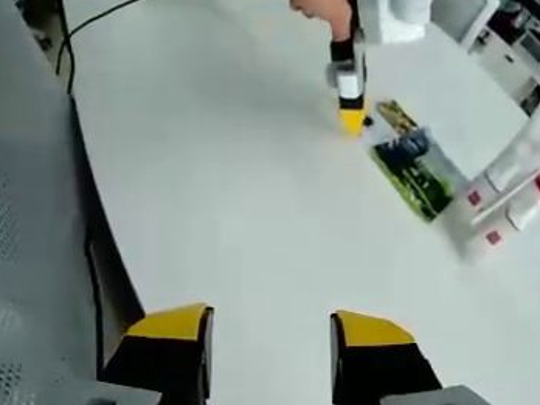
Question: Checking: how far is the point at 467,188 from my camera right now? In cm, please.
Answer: 34.1 cm

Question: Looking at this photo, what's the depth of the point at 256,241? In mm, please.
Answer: 270 mm

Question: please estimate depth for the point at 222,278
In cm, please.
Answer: 24.3 cm

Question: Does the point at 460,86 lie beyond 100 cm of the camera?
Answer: nope

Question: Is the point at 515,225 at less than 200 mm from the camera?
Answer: nope

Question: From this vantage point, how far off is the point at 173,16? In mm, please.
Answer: 406 mm

